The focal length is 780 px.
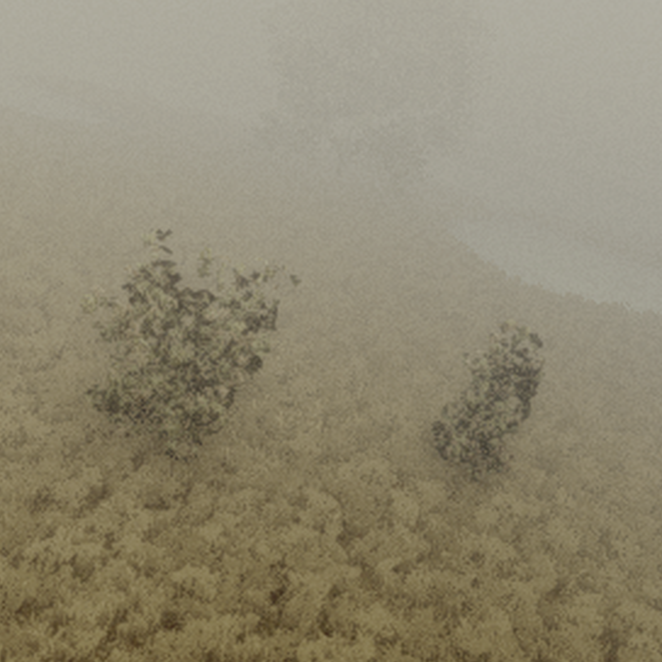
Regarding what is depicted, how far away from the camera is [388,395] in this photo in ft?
67.4

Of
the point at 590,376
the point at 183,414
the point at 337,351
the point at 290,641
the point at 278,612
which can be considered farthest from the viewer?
the point at 590,376

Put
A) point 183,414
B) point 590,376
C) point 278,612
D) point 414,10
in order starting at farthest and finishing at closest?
1. point 414,10
2. point 590,376
3. point 183,414
4. point 278,612

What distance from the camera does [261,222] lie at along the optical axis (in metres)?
34.1

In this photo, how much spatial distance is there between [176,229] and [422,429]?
14.2m

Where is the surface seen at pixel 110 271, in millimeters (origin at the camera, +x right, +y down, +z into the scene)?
(-6107, -1890, 23175)

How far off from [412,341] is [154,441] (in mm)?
10814

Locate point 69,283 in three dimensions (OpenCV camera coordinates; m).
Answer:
(-6.58, -1.42, 21.20)

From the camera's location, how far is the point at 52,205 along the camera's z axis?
2677 centimetres

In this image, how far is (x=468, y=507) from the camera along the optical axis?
16.5 meters

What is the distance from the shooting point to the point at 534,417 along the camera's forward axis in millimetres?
22478

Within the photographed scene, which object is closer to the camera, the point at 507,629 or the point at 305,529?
the point at 507,629

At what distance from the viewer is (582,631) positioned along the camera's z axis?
42.9 ft

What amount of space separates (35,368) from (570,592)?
11402 mm

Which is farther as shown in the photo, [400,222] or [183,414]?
[400,222]

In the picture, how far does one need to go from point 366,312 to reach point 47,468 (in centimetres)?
1396

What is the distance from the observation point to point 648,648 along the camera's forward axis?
44.7ft

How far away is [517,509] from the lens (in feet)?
54.2

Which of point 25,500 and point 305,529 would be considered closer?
point 25,500

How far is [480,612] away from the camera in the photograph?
44.8 feet

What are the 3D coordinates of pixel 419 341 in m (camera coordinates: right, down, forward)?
(2.87, 0.20, 24.80)

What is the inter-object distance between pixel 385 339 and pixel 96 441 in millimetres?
10805

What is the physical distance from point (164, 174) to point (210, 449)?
24193mm
